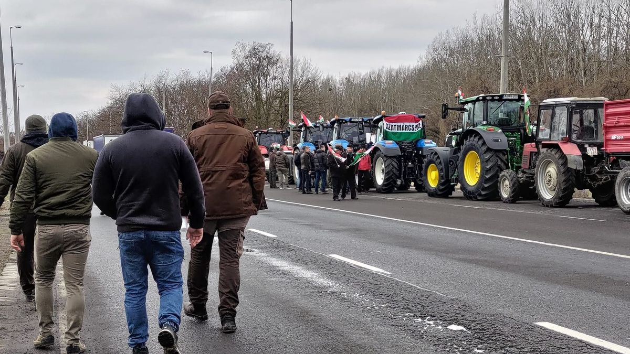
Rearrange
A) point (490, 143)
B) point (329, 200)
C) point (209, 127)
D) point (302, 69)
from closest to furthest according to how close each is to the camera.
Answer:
point (209, 127), point (490, 143), point (329, 200), point (302, 69)

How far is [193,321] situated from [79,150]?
5.76 feet

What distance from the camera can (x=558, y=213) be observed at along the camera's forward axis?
1599 cm

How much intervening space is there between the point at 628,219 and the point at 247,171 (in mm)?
10641

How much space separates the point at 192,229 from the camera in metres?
5.49

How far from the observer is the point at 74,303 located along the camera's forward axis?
5629 mm

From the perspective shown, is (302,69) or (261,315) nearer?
(261,315)

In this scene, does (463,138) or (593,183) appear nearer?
(593,183)

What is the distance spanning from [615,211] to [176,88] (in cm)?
6417

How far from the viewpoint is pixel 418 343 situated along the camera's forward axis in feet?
18.1

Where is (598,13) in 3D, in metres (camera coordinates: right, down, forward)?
(16.88, -9.71, 44.84)

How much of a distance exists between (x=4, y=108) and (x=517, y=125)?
18.1m

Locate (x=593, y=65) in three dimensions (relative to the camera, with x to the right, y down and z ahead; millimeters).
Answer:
(16259, -6528, 44000)

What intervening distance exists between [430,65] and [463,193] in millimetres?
47305

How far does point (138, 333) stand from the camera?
16.9ft

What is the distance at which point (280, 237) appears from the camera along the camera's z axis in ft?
41.6

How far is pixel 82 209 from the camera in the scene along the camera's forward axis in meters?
5.75

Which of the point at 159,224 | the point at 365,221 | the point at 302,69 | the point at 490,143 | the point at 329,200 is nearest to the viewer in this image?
the point at 159,224

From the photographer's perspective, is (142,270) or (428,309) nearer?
(142,270)

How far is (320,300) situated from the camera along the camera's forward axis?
23.5ft

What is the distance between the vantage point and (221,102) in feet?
20.7

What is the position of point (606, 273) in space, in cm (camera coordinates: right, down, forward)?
(322, 107, 834)

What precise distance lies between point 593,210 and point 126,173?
46.0ft
